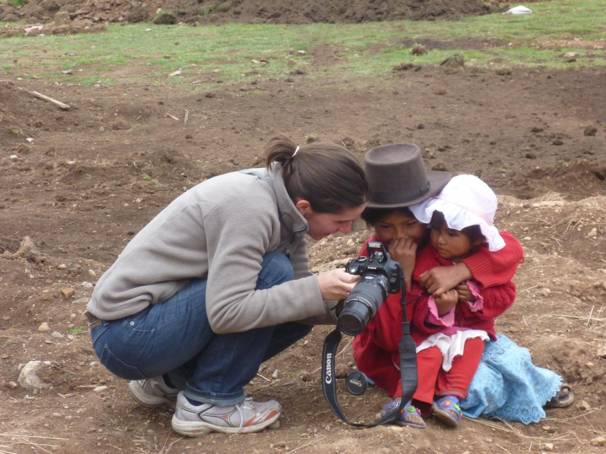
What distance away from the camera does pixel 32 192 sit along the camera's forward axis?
6.58 metres

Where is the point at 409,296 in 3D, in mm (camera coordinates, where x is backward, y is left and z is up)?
(-2795, -411, -269)

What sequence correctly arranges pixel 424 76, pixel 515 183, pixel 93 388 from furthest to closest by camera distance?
pixel 424 76
pixel 515 183
pixel 93 388

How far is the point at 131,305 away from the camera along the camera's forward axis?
257 cm

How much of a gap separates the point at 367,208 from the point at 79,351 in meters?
1.76

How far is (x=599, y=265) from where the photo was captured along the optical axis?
180 inches

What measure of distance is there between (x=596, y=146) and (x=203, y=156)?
407 cm

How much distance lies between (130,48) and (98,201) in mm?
8334

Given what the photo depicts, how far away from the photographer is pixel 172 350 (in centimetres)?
263

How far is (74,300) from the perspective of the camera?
4.27 metres

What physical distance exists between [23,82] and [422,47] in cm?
653

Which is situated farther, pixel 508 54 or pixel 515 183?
pixel 508 54

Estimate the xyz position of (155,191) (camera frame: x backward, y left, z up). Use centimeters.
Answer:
(-660, 135, 33)

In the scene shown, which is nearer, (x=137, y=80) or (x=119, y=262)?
(x=119, y=262)

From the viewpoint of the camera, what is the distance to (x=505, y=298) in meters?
2.77

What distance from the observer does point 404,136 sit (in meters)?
8.12

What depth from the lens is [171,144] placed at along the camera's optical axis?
784 cm

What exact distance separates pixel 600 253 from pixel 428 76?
6.44 m

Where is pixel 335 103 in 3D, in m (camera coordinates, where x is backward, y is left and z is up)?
(-9.56, -0.43, 1.64)

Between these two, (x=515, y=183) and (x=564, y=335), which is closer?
(x=564, y=335)

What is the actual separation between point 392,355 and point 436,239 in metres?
0.54

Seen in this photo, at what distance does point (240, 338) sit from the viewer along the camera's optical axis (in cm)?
263

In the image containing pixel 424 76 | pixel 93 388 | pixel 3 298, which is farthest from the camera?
pixel 424 76
